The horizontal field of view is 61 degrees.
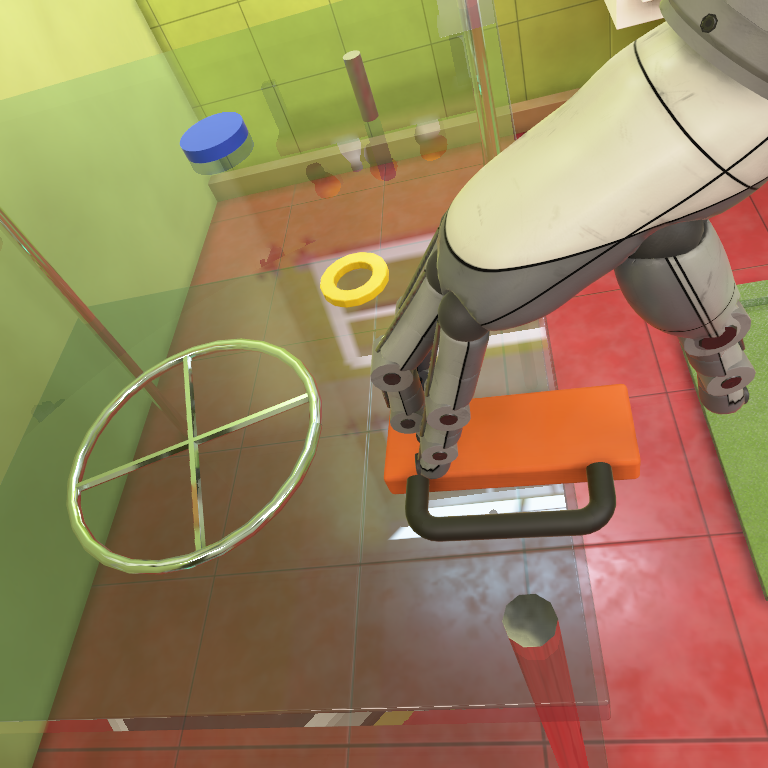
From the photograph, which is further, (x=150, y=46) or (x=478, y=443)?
(x=150, y=46)

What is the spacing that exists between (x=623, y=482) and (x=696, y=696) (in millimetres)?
360

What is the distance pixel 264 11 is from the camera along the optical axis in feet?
6.117

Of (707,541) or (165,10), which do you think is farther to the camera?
(165,10)

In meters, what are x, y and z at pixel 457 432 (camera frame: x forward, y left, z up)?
(0.262, -0.029, -0.019)

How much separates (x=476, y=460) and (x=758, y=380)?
1.078 metres

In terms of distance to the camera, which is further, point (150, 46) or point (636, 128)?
point (150, 46)

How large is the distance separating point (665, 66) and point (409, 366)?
0.131 metres

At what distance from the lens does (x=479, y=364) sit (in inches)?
9.01

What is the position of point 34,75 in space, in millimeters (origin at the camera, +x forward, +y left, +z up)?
(1405, 748, 660)

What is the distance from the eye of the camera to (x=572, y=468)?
325 millimetres

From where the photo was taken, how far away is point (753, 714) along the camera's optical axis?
91.3cm

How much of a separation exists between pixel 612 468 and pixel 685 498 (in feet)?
3.011

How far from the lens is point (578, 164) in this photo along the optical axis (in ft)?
0.603

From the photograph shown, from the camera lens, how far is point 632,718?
94.9 cm

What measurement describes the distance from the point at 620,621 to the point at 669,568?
12.1 cm

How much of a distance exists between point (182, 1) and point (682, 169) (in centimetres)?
207.3

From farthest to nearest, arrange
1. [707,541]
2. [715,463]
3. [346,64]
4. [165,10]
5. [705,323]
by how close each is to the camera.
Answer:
[165,10] → [715,463] → [707,541] → [346,64] → [705,323]

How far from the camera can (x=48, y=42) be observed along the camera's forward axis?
1.465 meters

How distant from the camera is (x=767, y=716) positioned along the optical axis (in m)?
0.908

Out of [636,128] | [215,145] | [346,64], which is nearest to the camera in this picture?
[636,128]

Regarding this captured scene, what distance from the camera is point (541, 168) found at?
194mm

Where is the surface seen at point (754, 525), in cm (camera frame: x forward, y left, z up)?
(104.9, -59.2, -22.6)
